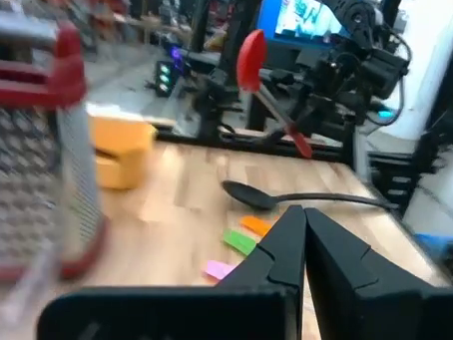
Measured from the fingertips, the black spoon is 35.5cm away.
Expressed in the hand's own frame, the displacement to the orange block is 4.0cm left, 16.3cm down and 28.0cm forward.
